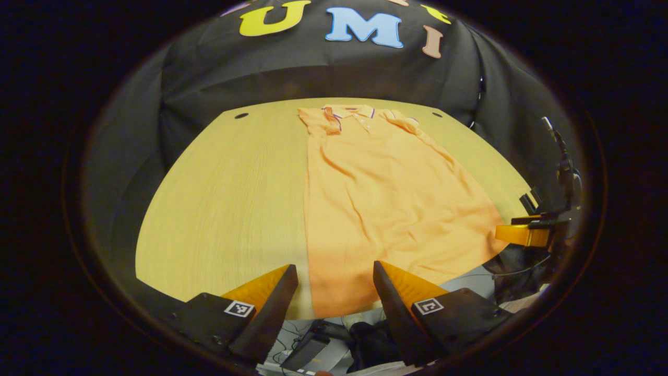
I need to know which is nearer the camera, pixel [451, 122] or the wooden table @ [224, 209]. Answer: the wooden table @ [224, 209]
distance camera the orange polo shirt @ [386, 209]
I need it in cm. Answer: 26.1 centimetres
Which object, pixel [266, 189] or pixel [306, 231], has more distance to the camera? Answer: pixel [266, 189]
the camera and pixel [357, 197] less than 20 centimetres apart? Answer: no
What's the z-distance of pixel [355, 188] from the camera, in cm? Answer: 29.0 centimetres
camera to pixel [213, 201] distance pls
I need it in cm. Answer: 25.8 centimetres
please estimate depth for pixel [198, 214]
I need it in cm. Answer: 23.5 centimetres
